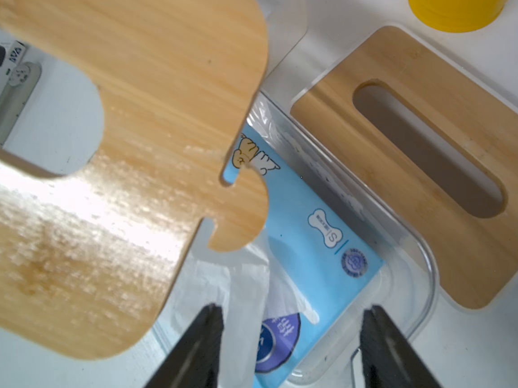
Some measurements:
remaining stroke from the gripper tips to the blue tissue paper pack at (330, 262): 3 in
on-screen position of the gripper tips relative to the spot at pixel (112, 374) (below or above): above
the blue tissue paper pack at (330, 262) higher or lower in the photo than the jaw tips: higher
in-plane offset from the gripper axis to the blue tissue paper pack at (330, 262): 1 in to the right and 2 in down
